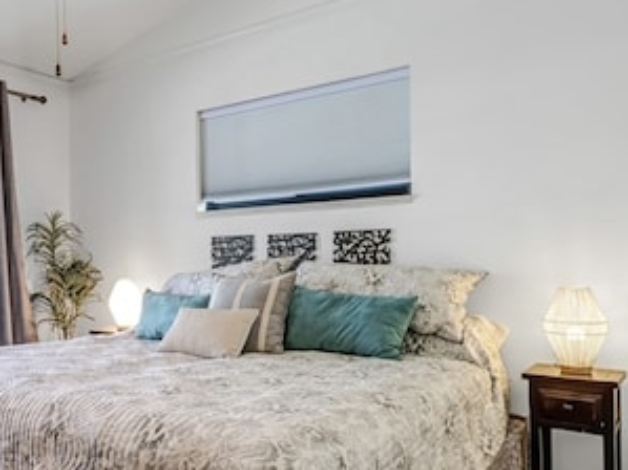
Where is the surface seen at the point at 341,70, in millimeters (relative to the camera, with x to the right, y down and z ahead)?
(118, -889, 3757)

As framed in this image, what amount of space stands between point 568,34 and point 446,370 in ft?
5.28

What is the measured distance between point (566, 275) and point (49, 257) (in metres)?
3.32

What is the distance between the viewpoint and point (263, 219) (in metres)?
3.94

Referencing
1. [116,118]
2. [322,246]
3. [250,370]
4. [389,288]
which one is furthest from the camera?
[116,118]

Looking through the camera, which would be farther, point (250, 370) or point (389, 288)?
point (389, 288)

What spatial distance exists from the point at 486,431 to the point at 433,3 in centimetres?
209

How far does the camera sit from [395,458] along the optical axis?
1.84 meters

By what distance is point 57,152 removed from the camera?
4765 mm

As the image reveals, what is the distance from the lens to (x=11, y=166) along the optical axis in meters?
4.17

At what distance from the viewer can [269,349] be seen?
115 inches

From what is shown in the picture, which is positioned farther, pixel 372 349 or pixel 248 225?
pixel 248 225

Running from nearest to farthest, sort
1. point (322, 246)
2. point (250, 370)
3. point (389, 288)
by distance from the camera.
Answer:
point (250, 370) < point (389, 288) < point (322, 246)

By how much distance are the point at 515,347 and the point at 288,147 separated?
164cm

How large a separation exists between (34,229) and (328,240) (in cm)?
222

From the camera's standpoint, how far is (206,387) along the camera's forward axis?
2060 mm

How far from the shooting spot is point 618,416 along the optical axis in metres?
2.94

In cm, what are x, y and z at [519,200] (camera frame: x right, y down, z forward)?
(90, -15, 327)

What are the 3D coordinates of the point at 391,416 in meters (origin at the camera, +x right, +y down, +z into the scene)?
(0.21, 0.52, 1.94)

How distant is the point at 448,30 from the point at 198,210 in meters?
1.76

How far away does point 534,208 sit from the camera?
3.24 m

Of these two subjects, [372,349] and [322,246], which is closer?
[372,349]

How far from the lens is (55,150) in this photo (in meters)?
4.75
